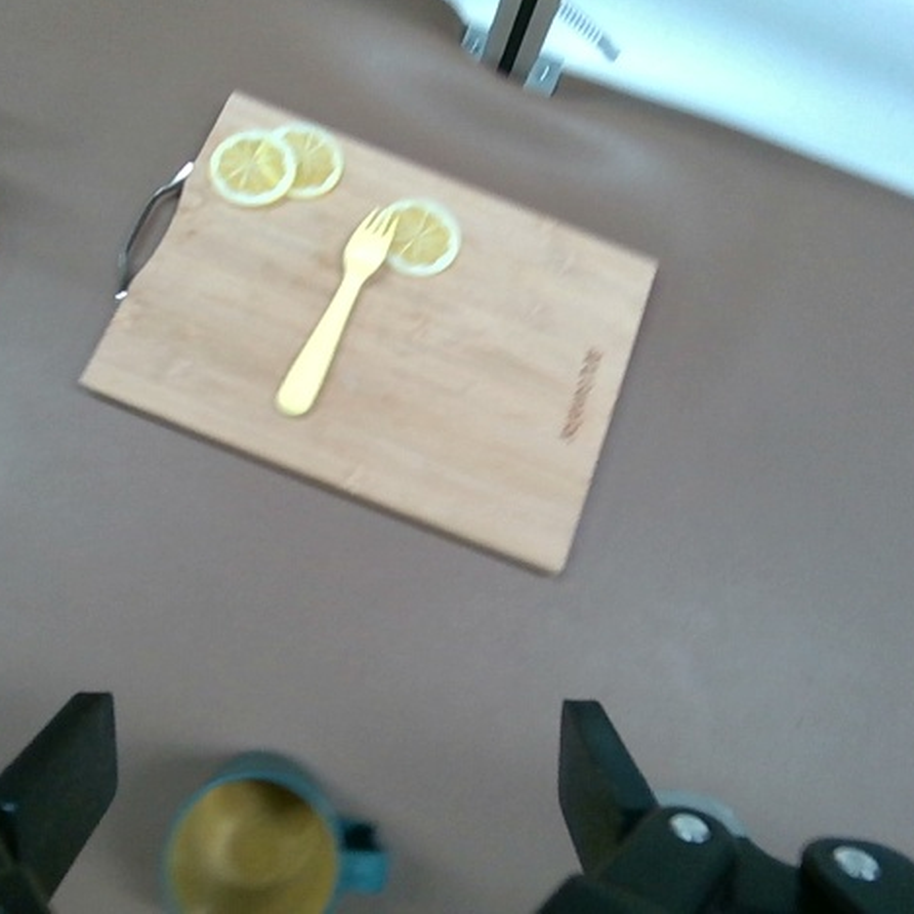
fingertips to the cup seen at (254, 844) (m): 0.312
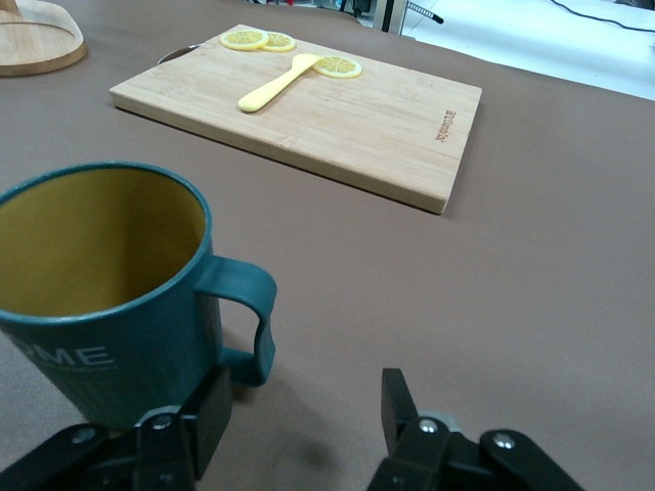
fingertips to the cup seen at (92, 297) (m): 0.120
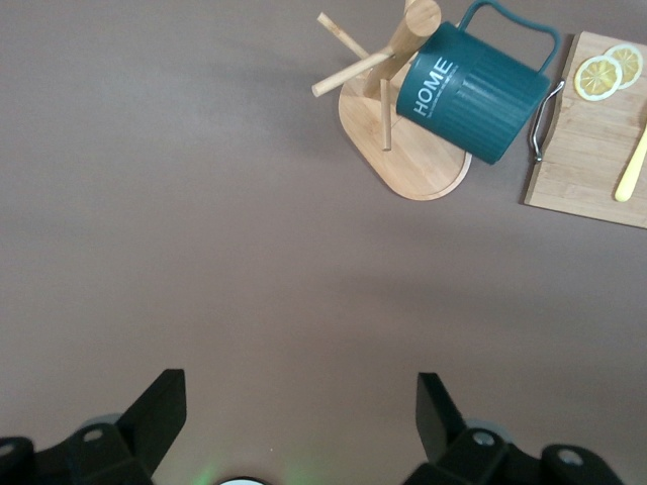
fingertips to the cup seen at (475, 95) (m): 0.253
